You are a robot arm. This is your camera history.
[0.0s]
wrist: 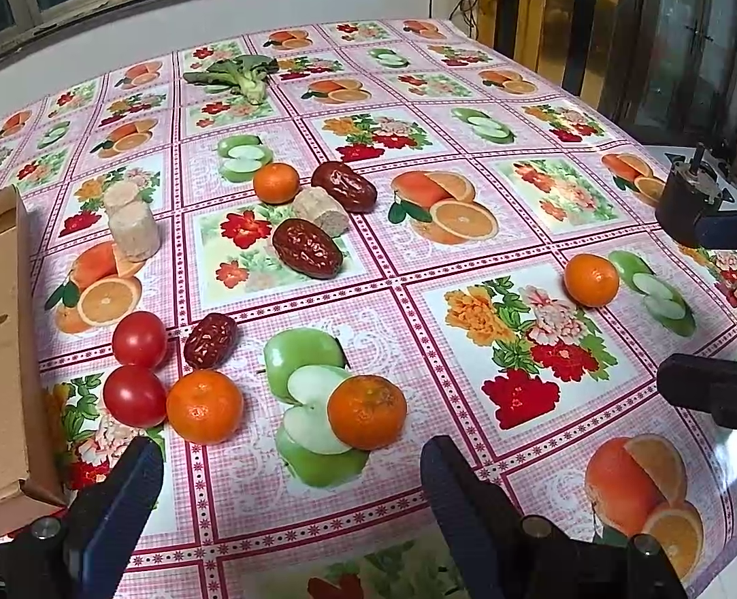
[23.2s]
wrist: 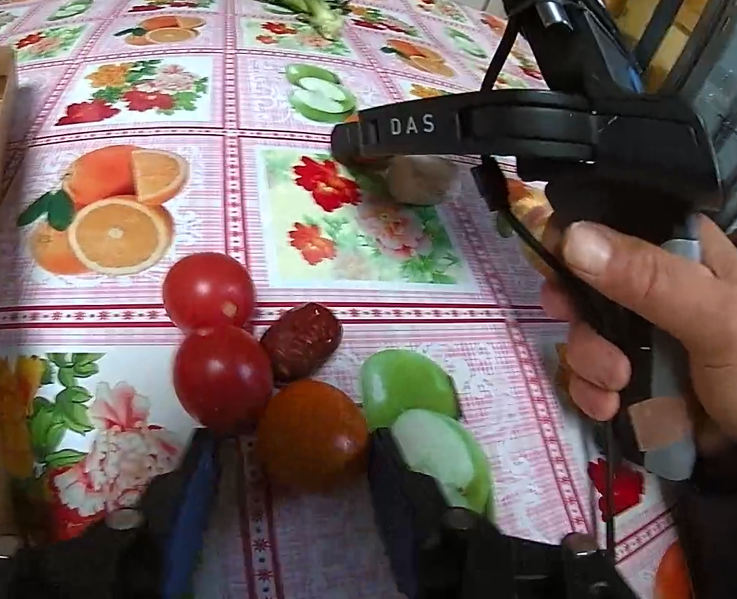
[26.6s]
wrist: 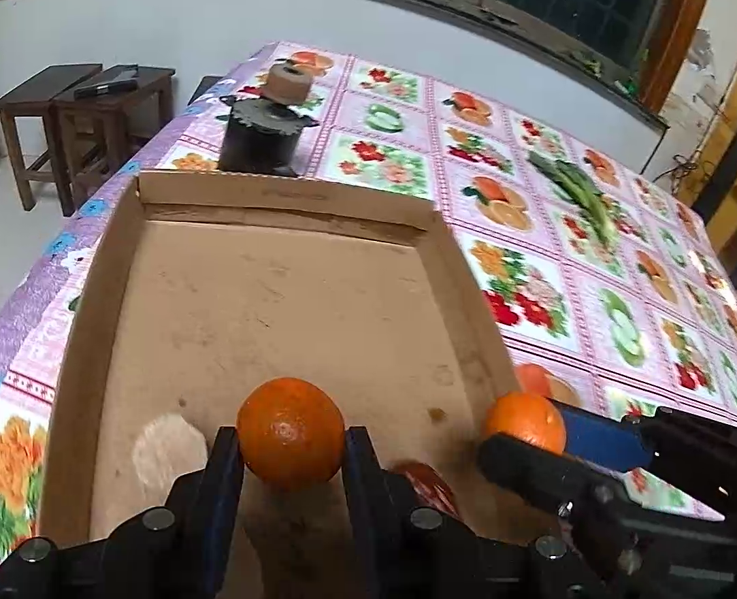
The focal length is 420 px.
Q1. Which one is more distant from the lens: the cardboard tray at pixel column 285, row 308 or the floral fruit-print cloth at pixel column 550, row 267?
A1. the floral fruit-print cloth

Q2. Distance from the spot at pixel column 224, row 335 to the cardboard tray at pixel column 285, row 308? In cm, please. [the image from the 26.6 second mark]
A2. 4.0 cm

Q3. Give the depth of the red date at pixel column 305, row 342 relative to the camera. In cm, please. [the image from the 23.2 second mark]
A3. 13.2 cm

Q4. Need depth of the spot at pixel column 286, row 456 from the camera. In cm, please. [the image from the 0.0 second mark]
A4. 17.3 cm

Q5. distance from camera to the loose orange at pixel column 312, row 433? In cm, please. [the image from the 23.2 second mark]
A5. 10.9 cm

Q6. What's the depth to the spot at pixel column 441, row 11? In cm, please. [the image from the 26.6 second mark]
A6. 106.8 cm

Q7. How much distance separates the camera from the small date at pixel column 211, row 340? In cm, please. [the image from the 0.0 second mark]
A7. 19.4 cm

